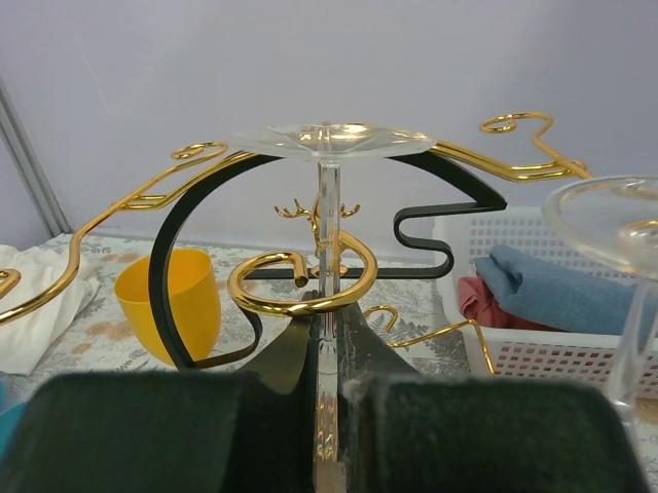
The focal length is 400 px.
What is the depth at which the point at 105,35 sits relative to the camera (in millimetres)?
624

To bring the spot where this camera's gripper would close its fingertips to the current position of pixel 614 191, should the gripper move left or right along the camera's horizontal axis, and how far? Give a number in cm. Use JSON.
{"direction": "right", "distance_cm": 9.4}

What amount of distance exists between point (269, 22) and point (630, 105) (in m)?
0.474

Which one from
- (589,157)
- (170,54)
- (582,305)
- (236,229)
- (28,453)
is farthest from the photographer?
(236,229)

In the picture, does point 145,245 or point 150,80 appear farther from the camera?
point 145,245

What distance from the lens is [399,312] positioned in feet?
1.749

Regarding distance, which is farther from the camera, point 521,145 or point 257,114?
point 257,114

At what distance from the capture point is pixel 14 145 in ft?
2.510

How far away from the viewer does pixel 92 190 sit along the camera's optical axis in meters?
0.801

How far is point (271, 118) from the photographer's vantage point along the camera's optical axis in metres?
0.619

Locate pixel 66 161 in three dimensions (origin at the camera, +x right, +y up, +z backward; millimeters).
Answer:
(-522, 175, -779)

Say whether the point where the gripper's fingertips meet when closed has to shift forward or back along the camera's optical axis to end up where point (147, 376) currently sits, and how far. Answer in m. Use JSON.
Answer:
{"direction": "back", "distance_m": 0.115}

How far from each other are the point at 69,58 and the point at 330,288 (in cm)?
77.0

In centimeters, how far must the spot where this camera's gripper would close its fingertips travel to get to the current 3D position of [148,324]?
22.6

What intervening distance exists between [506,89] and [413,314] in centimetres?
31.3

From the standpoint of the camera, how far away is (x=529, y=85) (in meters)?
0.502

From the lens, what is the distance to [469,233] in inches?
21.48

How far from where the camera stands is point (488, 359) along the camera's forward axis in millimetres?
334

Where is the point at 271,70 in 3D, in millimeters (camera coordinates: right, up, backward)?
(-88, 263, -581)

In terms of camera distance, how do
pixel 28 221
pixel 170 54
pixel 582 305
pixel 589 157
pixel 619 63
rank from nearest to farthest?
pixel 582 305
pixel 619 63
pixel 589 157
pixel 170 54
pixel 28 221

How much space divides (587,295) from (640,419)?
5.37 inches

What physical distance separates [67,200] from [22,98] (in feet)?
0.672

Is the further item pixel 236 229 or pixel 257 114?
pixel 236 229

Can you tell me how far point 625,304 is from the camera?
13.79 inches

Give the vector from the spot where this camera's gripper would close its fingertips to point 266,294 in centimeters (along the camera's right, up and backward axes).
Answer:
(-9.6, -4.5, -44.5)

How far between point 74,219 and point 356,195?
0.630 m

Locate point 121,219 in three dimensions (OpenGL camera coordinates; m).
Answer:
(-0.431, 0.065, -0.818)
